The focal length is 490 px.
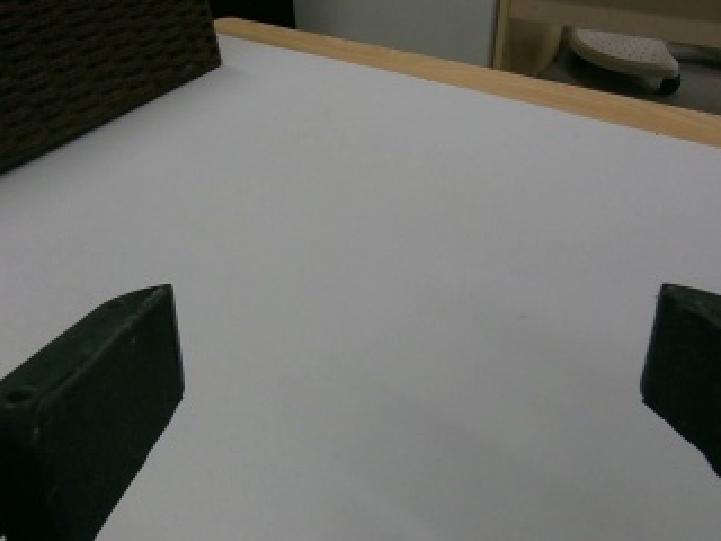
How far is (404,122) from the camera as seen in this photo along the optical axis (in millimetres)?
400

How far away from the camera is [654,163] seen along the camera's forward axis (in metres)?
0.336

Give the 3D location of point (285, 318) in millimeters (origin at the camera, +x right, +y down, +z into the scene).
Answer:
(-40, 26, 261)

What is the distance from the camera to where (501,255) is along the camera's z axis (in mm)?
283

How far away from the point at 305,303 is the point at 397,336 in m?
0.055

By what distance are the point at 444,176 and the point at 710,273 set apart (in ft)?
0.552

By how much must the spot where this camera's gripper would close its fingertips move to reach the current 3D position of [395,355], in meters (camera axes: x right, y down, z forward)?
(0.007, 0.033, 0.127)

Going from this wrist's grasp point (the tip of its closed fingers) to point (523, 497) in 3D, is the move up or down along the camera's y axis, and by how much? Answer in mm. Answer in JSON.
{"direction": "down", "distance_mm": 79}

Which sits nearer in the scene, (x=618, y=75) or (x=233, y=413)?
(x=233, y=413)

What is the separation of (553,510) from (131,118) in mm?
444

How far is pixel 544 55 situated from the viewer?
1.694m

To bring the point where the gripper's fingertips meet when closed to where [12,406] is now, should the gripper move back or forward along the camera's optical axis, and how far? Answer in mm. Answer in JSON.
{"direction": "back", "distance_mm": 55}

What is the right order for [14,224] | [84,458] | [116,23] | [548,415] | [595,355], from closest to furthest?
[84,458]
[548,415]
[595,355]
[14,224]
[116,23]

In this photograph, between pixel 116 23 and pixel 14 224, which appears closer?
pixel 14 224

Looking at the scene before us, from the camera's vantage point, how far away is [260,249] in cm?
30.2

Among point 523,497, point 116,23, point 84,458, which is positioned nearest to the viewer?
point 84,458

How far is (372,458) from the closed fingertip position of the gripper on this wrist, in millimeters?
115

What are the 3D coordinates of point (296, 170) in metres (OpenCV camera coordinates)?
(-0.047, -0.074, 0.363)

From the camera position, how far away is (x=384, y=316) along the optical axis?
0.257 metres

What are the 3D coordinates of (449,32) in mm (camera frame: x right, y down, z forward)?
(268, -715, 1464)

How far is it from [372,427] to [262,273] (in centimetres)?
11.7

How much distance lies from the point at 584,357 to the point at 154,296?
8.15 inches

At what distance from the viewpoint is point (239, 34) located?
0.600 meters

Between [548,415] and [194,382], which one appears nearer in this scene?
[548,415]

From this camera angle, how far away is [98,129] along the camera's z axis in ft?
1.415

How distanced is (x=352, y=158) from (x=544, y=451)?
244 mm

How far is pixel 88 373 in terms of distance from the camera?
0.219ft
